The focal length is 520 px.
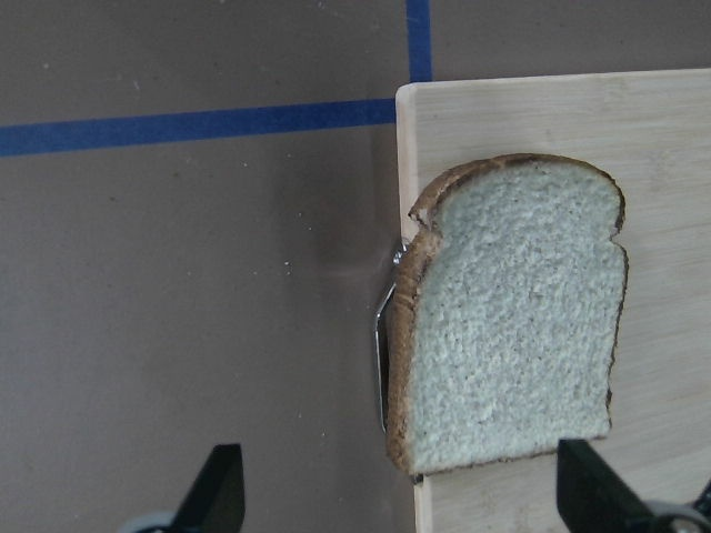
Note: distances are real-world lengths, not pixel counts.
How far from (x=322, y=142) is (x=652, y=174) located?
0.155m

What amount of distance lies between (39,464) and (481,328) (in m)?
0.185

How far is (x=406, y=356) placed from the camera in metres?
0.210

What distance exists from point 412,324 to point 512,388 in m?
0.060

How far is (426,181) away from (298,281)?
0.067 metres

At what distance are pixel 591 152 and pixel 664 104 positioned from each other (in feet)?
0.142

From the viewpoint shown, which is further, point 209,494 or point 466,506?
point 466,506

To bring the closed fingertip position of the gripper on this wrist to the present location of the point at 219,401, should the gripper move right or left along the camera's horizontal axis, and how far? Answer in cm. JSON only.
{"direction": "left", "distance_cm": 7.0}

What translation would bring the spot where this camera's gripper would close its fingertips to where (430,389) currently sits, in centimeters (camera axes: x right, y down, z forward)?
(1.9, -0.6, 5.6)

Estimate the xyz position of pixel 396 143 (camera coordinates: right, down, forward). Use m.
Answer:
(0.016, -0.051, 0.214)

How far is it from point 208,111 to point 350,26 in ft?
0.209

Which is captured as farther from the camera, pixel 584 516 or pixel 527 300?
pixel 527 300

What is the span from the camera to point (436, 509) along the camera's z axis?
0.246 m

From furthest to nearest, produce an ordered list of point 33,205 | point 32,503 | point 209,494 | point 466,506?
point 466,506 → point 32,503 → point 33,205 → point 209,494

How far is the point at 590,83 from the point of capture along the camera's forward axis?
220 mm

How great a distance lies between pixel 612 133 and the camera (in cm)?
22.8

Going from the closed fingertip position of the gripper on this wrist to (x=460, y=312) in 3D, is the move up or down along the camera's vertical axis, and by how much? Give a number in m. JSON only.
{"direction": "up", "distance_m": 0.039}

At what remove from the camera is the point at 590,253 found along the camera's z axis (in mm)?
222

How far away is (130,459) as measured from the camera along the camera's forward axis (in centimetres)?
21.1

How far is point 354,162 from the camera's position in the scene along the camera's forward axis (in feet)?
0.692

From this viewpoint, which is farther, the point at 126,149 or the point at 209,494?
the point at 126,149

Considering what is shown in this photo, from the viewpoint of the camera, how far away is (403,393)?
0.700 feet

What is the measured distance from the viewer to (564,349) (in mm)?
232

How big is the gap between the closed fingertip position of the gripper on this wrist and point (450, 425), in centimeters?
7.1

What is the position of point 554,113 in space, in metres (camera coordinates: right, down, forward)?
(0.083, -0.065, 0.218)

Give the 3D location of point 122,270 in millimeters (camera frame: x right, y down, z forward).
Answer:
(-88, 1, 194)

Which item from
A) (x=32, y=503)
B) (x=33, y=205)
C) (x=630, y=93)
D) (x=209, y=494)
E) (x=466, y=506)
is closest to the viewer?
(x=209, y=494)
